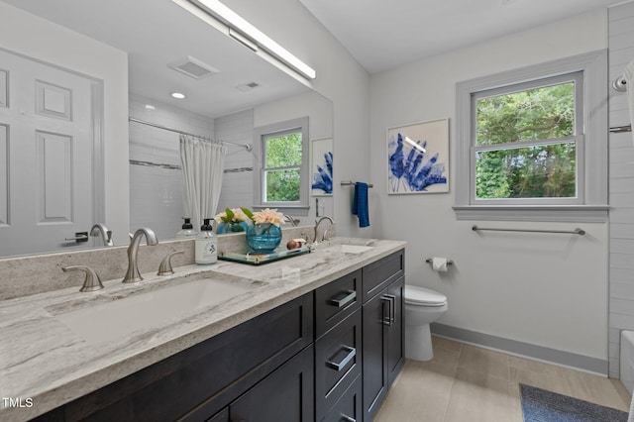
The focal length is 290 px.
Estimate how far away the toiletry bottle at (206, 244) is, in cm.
119.6
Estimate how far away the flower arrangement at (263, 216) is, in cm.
144.1
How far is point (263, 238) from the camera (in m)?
1.429
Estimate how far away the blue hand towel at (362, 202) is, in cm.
244.3
